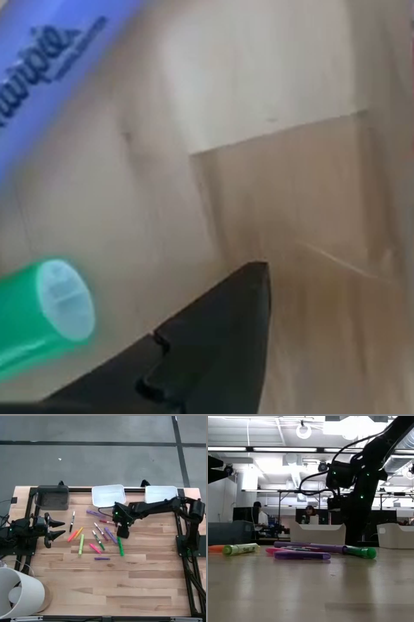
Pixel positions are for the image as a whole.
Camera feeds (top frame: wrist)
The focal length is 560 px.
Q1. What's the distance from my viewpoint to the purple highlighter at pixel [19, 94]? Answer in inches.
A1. Roughly 3.8 inches.

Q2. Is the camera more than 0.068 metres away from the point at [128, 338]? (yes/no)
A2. Yes.

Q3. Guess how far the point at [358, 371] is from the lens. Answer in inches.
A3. Roughly 4.0 inches.

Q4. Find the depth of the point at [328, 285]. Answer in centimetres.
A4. Roughly 10.2 centimetres.

